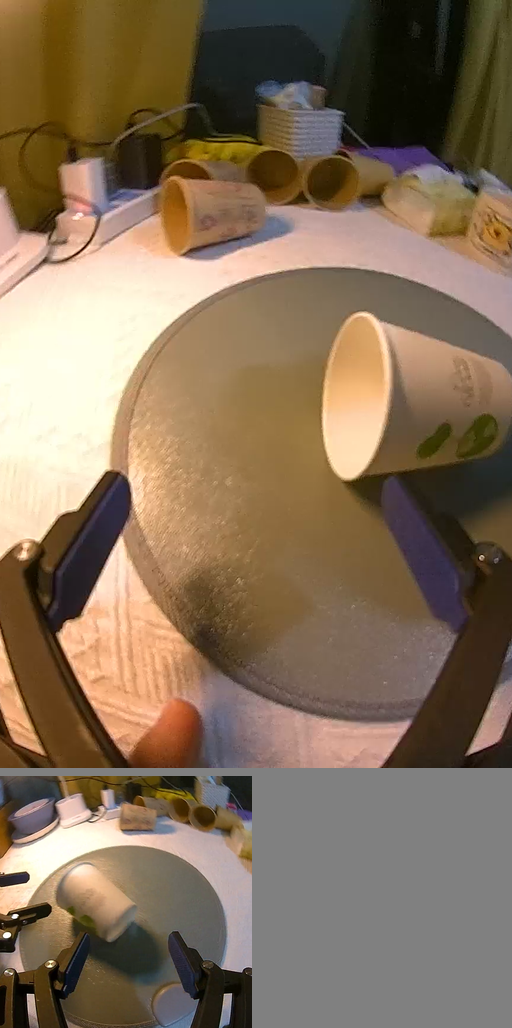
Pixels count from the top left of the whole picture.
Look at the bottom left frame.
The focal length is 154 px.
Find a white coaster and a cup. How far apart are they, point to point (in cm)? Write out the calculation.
White coaster: at (171, 1003), depth ~ 12.5 cm
Cup: at (96, 902), depth ~ 15.1 cm
Gap across the image ~ 13.1 cm
Depth gap = 15.1 - 12.5 = 2.6 cm
Distance = sqrt(gap across the image**2 + depth gap**2) = sqrt(13.1**2 + 2.6**2) = 13.4 cm
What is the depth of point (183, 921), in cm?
19.3
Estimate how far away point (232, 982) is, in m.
0.059
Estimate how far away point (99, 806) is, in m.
0.429
